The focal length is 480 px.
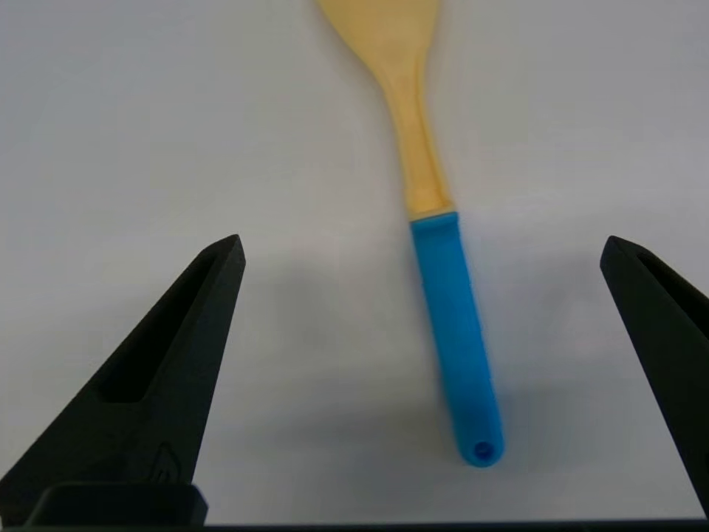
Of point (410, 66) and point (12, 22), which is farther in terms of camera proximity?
point (12, 22)

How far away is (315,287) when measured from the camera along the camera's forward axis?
158 mm

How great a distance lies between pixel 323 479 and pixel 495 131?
12.6 cm

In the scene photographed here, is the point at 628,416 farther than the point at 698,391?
Yes

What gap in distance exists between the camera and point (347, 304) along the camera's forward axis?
15.6 centimetres

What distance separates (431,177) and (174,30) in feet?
0.332

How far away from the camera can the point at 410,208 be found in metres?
0.149

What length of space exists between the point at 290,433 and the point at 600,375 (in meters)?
0.102

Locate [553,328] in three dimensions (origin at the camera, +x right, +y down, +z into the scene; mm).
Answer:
(64, 20, 148)

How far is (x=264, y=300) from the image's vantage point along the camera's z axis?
0.524 feet

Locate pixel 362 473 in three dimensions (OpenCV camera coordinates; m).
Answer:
(0.003, 0.067, 0.154)

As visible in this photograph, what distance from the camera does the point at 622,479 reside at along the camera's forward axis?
0.471 feet

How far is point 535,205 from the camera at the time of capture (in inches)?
5.90

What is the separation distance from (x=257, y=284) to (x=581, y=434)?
11.6 cm

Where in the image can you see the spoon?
(456, 340)

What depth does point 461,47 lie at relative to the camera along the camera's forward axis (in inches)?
6.08

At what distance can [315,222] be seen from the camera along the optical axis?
15.9cm

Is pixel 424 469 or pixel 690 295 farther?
pixel 424 469
